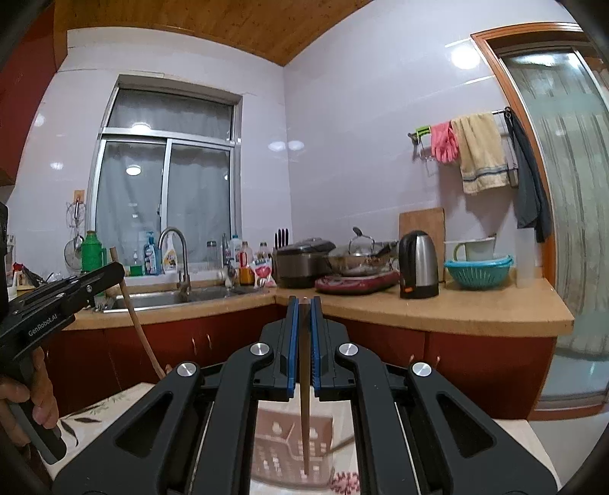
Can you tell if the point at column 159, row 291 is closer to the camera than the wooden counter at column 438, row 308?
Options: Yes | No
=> No
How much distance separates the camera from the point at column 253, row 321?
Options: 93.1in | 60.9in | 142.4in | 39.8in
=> 39.8in
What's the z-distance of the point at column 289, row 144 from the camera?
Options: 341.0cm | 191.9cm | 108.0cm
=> 191.9cm
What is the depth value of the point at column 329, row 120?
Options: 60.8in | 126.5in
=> 60.8in
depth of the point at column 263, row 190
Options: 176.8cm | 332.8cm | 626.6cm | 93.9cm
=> 176.8cm
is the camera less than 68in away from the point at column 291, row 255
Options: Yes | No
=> Yes
